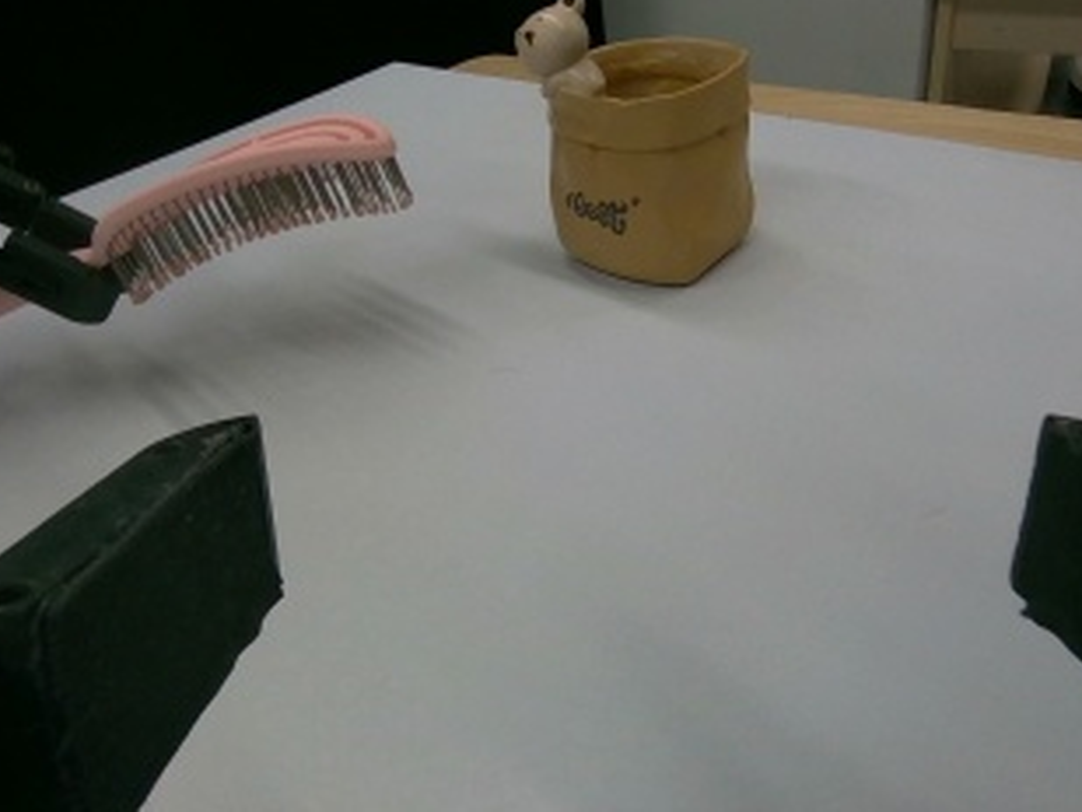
Operator: Tell me the distance from the viewpoint to the tan cup at pixel (649, 159).
Robot: ~27.3 cm.
Operator: Judging by the image, how wide do you think the tan cup at pixel (649, 159) is?
Robot: ~7.6 cm.
Operator: Give me the direct distance from the tan cup at pixel (649, 159) to the hairbrush at pixel (253, 190).
Robot: ~14.3 cm.
